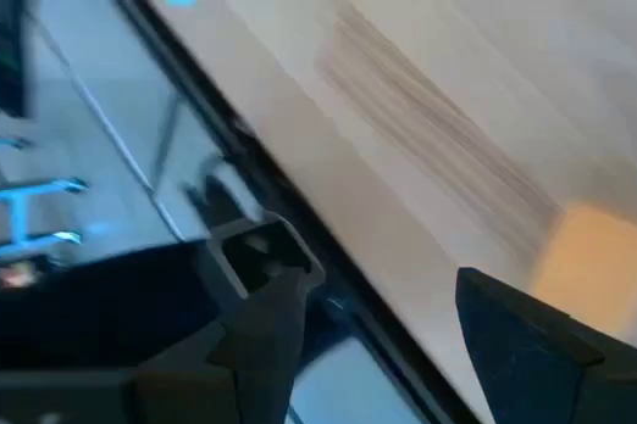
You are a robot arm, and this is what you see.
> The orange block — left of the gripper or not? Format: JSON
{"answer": false}
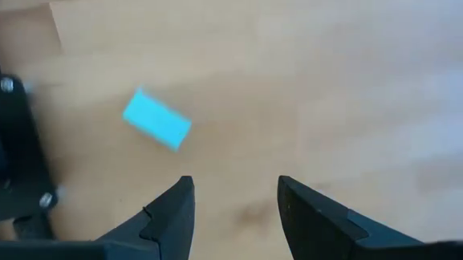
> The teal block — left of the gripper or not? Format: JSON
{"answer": true}
